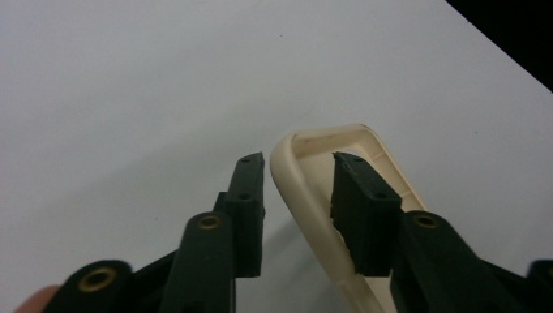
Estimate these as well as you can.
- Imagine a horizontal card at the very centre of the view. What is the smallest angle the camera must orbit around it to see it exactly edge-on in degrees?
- Around 65 deg.
